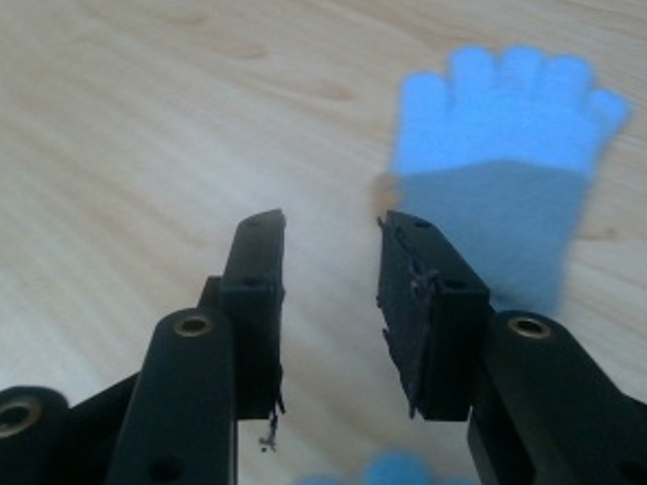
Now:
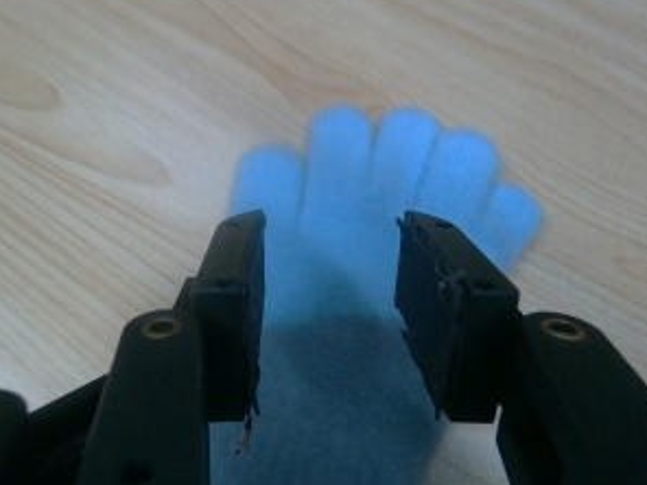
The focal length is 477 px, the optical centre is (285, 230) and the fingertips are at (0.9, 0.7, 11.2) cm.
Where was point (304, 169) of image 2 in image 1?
[450, 86]
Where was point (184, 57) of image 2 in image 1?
[349, 24]
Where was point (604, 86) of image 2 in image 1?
out of view
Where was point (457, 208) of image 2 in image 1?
[563, 110]
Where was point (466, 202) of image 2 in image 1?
[570, 105]
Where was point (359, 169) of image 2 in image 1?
[489, 85]
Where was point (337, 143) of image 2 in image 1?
[471, 70]
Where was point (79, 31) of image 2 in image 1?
[271, 11]
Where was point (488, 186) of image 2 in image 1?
[585, 94]
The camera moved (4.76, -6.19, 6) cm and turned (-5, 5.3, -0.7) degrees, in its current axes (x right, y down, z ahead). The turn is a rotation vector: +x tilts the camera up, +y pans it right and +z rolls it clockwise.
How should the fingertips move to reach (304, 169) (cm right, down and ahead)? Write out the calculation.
Match in image 1: (450, 86)
Lens distortion: small
Corrected for the turn = (450, 86) rotated by (5, -5.3, 0.7) degrees = (408, 46)
Shift in y = 46 − 169 = -123 px
Pixels from centre = 46 − 230 = -184 px
Depth = (focal length × move down − pixels from centre × move ahead) / shift = (477 × (-6.19) − (-184) × 6) / (-123) = (-2952.63 − (-1104)) / (-123) = -1848.63 / (-123) = 15.0 cm
Right of the camera = (x − centre x) × depth / focal length = (304 − 285) × 15.0 / 477 = 0.6 cm
Down from the camera = (y − centre y) × depth / focal length = (169 − 230) × 15.0 / 477 = -1.9 cm
From the fingertips = (right, down, depth) − fingertips = (0.6, -1.9, 15.0) − (0.9, 0.7, 11.2) = (-0.3, -2.6, 3.8) cm
Between the fingers? no
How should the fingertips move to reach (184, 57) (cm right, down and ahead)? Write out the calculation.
Match in image 1: (349, 24)
Lens distortion: small
Corrected for the turn = (349, 24) rotated by (5, -5.3, 0.7) degrees = (309, -25)
Shift in x = 309 − 184 = 125 px
Pixels from centre = 309 − 285 = 24 px
Depth = (focal length × move right − pixels from centre × move ahead) / shift = (477 × 4.76 − 24 × 6) / 125 = (2270.52 − 144) / 125 = 2126.52 / 125 = 17.0 cm
Right of the camera = (x − centre x) × depth / focal length = (184 − 285) × 17.0 / 477 = -3.6 cm
Down from the camera = (y − centre y) × depth / focal length = (57 − 230) × 17.0 / 477 = -6.2 cm
From the fingertips = (right, down, depth) − fingertips = (-3.6, -6.2, 17.0) − (0.9, 0.7, 11.2) = (-4.5, -6.9, 5.8) cm
Between the fingers? no
